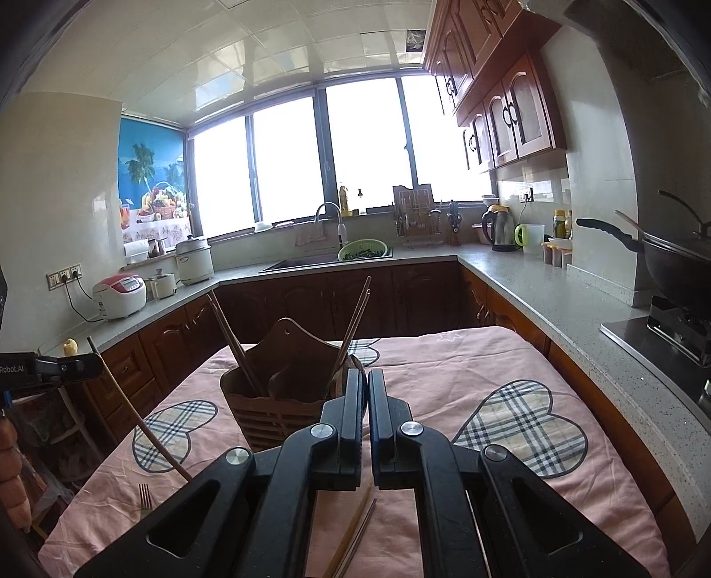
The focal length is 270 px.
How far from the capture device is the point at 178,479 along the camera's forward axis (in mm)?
265

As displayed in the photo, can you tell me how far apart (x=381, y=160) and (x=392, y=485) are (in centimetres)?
222.7

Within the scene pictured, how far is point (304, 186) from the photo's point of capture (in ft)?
6.781

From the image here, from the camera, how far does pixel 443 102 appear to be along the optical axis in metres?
1.500

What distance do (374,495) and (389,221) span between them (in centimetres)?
182.7

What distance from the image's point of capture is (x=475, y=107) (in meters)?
1.218

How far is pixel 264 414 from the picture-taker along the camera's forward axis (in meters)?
0.293

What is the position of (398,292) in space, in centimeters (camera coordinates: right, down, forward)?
(20.4, -6.8, 149.1)

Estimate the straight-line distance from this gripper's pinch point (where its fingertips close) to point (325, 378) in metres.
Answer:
0.207

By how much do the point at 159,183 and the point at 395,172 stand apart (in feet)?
6.436

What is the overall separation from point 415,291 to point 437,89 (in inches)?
62.01

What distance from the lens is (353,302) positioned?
153.4 centimetres

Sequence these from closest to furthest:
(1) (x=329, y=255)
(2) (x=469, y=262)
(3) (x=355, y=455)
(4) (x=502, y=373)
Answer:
(3) (x=355, y=455) → (4) (x=502, y=373) → (2) (x=469, y=262) → (1) (x=329, y=255)

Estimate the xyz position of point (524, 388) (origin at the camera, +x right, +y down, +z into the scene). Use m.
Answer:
(0.271, 0.140, 0.382)

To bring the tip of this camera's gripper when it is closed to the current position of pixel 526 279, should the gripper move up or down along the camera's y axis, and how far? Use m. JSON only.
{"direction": "up", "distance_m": 0.121}

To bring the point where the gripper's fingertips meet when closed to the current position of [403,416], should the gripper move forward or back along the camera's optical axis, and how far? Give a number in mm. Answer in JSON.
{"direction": "back", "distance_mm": 41}

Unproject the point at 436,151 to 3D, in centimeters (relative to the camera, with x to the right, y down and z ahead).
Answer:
(60.1, -121.9, 187.4)

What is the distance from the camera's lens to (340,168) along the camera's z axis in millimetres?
1993

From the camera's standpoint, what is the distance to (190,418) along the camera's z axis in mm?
408

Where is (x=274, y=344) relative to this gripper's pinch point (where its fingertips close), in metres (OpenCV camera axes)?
(-0.111, 0.014, 0.203)

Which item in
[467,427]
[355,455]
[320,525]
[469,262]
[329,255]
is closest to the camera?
[355,455]

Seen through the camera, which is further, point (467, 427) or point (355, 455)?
point (467, 427)

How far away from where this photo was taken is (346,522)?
22.6cm

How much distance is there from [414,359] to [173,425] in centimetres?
50.1

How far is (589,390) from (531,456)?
0.198 meters

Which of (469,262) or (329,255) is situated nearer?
(469,262)

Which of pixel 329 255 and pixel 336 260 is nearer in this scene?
pixel 336 260
